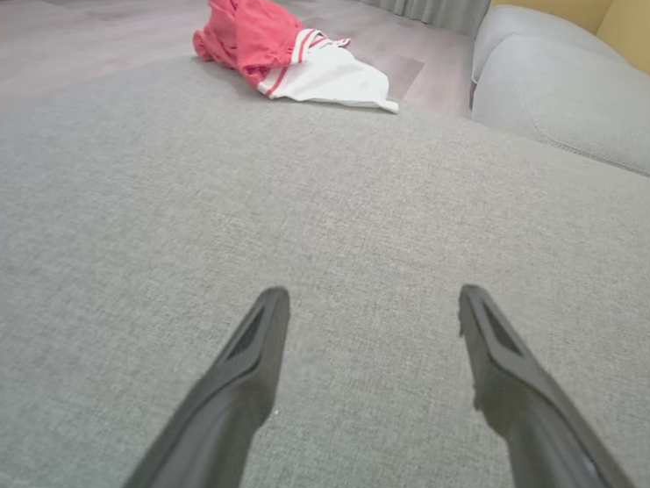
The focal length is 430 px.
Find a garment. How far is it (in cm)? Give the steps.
Pixel: (299, 67)
Edge pixels: (211, 9), (382, 108)
Span in pixels = √((382 - 211)² + (108 - 9)²) = 198 px
Actual span ≈ 18.1 cm
Distance from the camera = focal length × actual span / span in pixels = 430 × 18.1 / 198 = 39.3 cm
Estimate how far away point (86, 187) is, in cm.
22.9
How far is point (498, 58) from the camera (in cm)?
130.8
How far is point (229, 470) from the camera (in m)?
0.069
